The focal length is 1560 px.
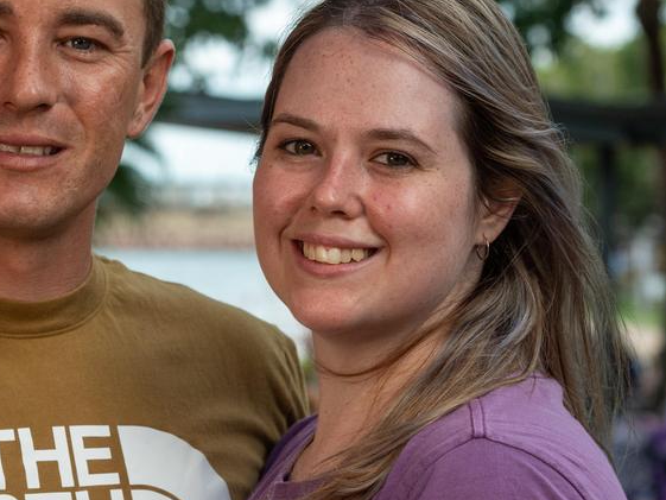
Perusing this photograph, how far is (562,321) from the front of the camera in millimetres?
2137

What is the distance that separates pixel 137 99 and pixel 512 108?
2.12ft

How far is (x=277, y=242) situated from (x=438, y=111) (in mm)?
291

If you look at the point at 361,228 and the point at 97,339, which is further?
the point at 97,339

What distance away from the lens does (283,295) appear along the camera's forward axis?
6.87ft

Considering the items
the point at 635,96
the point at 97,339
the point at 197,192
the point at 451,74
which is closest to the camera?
the point at 451,74

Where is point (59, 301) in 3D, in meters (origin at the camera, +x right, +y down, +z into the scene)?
(-0.41, 0.08, 2.34)

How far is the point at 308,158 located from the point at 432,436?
1.47ft

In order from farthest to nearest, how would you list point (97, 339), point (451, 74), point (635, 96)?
1. point (635, 96)
2. point (97, 339)
3. point (451, 74)

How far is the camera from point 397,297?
6.64 ft

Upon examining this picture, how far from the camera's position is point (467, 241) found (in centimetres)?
208

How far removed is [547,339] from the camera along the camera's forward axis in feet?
7.00

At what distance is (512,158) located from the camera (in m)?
2.05

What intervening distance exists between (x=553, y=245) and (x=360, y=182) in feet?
1.03

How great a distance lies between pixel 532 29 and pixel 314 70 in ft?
31.7

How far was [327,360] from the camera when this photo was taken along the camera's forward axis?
2.16m

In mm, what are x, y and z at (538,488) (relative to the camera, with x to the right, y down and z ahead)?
(217, 253, 1691)

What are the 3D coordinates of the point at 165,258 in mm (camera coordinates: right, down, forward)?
(-3755, 189, 34950)

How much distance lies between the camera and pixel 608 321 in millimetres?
2269

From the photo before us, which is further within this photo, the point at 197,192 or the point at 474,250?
the point at 197,192

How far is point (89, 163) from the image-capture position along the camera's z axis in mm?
2275

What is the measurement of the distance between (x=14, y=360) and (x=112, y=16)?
0.52 metres

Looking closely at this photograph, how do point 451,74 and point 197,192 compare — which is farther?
point 197,192
